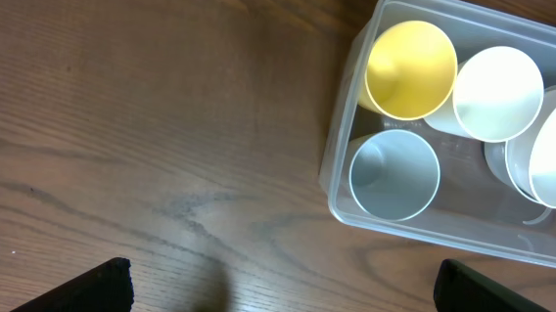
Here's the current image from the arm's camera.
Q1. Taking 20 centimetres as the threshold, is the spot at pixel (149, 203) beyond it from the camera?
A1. Yes.

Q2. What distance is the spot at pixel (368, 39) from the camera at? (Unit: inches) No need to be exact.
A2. 10 inches.

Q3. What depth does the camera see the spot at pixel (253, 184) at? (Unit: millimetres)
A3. 338 millimetres.

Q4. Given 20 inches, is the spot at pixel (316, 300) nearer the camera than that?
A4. Yes.

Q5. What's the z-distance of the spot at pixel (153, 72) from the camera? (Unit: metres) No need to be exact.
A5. 0.32 metres.

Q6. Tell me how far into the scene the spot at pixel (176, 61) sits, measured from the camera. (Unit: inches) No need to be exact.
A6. 13 inches.

